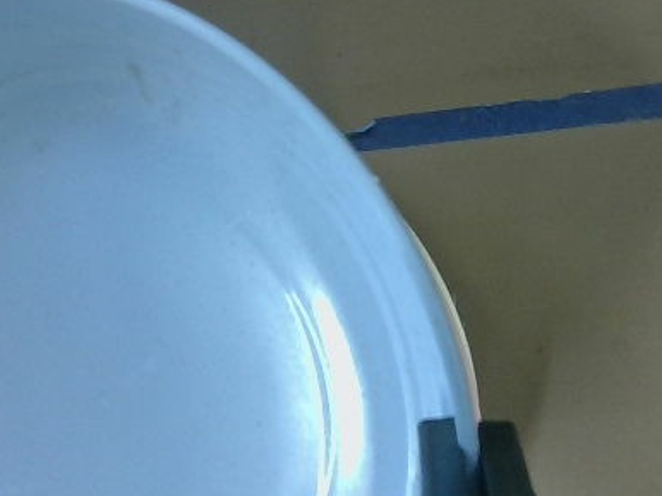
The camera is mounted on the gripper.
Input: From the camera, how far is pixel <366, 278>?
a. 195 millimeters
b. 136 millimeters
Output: a
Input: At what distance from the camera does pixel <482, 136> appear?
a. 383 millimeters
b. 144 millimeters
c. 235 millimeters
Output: c
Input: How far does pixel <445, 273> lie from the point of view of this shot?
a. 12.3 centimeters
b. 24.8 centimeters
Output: b
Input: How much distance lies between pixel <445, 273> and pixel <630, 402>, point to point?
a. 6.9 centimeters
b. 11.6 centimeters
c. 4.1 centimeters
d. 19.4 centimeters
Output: a
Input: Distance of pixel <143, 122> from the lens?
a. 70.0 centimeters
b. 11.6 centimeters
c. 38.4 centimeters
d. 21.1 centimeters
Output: d
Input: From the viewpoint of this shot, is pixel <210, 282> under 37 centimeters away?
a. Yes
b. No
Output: a
